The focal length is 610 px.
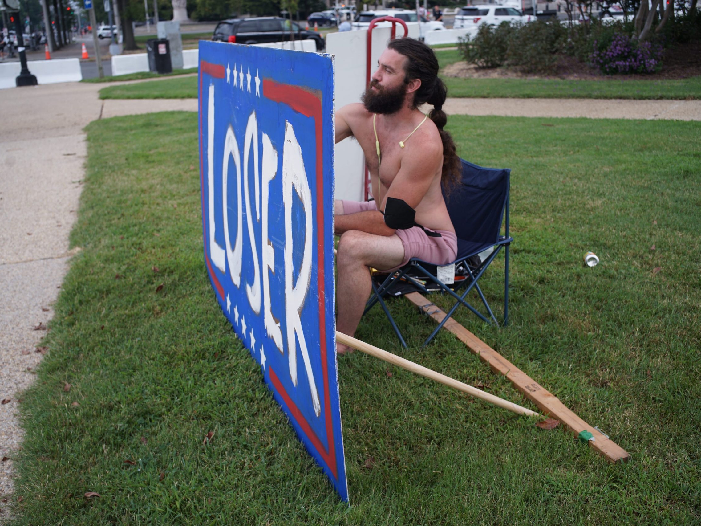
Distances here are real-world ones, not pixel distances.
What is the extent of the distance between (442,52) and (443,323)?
21.7 m

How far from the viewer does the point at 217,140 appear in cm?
343

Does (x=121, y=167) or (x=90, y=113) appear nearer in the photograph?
(x=121, y=167)

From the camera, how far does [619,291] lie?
3.87 metres

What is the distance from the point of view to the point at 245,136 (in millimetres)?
2832

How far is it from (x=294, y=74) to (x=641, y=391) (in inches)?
85.6

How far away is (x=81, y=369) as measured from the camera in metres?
3.32

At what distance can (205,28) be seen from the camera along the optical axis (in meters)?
61.8

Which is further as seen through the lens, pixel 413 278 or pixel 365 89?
pixel 365 89

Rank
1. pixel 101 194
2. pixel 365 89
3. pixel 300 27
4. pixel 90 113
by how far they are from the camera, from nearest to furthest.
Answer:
pixel 365 89, pixel 101 194, pixel 90 113, pixel 300 27

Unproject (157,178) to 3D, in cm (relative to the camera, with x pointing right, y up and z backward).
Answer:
(-224, 98, -713)

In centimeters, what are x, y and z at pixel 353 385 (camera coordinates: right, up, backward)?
(1, -61, -305)

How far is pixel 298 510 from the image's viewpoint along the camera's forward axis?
2280 millimetres

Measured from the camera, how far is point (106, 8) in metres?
35.8

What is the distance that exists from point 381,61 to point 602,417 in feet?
6.70

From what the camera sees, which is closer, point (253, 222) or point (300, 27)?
point (253, 222)

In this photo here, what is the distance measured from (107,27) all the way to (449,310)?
7621 cm

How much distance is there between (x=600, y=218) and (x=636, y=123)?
4.55 metres

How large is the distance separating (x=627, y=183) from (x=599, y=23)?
11889mm

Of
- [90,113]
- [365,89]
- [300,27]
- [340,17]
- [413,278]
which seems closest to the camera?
[413,278]

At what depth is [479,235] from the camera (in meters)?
3.70

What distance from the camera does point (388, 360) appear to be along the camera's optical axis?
251cm

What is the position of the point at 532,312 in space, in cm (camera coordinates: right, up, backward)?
(110, -30, -370)
